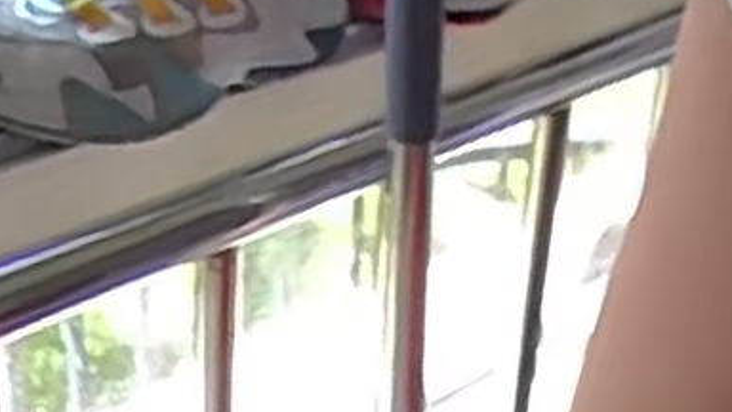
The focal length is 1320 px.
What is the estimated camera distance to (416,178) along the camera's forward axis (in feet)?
1.978

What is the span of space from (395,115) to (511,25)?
0.265 metres

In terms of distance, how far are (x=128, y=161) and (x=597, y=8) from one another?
0.390 m

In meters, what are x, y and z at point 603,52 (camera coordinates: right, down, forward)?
(0.139, -0.091, 0.802)

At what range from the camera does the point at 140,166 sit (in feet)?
2.033

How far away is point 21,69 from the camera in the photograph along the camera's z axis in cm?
56.7

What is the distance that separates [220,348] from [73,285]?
0.368 feet

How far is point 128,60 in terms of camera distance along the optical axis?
59.8 cm

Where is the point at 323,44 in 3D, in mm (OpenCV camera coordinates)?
(-22, -84, 690)

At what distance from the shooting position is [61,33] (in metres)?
0.583

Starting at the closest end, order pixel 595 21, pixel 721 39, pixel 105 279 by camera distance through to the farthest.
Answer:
pixel 721 39 → pixel 105 279 → pixel 595 21

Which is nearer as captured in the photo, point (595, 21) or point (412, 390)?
point (412, 390)

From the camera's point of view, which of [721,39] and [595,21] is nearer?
[721,39]

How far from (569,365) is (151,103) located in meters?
0.588

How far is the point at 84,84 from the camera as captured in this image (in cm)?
57.8

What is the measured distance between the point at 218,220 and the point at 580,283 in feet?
1.902

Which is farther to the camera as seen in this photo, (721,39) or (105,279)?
(105,279)

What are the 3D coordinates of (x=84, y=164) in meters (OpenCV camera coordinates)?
(-0.129, -0.019, 0.599)

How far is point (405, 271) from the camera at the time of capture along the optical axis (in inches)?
24.64

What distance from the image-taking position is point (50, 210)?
60.9 cm

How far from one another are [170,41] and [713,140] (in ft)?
1.272

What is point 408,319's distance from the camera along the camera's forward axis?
2.098 ft

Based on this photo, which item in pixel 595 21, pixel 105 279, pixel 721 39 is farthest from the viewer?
pixel 595 21
